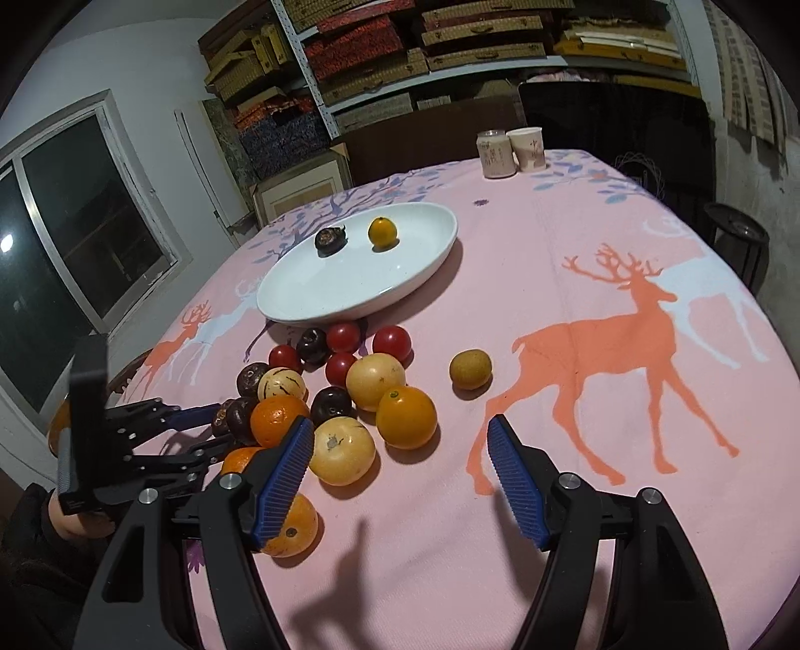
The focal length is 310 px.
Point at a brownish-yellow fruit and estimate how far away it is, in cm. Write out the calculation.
Pixel: (470, 366)
Edges: (449, 372), (491, 367)
Size in the image = sqrt((491 - 449)**2 + (372 - 367)**2) = 42 px
Physical size ~ 2.7 cm
Depth = focal length * physical size / size in the image = 310 * 2.7 / 42 = 19.9 cm
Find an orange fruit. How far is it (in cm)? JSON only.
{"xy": [273, 416], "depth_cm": 19.2}
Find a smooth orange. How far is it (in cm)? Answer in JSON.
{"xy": [240, 457], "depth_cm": 16.6}
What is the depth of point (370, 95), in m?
1.104
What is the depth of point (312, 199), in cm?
145.1
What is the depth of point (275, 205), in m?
1.513
